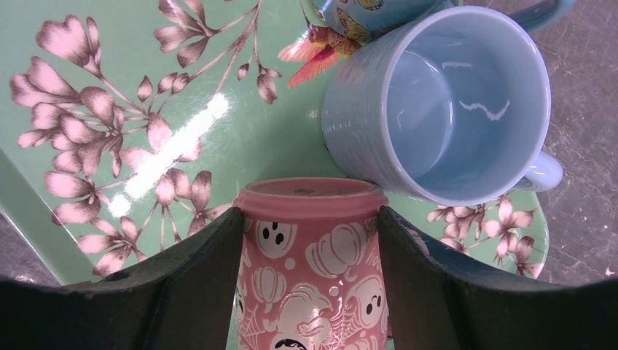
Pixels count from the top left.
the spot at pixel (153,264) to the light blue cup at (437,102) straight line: 20 cm.
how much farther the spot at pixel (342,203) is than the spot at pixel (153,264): 5 cm.
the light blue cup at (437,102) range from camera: 21 cm.
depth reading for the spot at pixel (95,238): 20 cm.
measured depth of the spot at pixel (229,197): 21 cm.
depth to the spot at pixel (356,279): 14 cm.
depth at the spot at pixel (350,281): 14 cm.
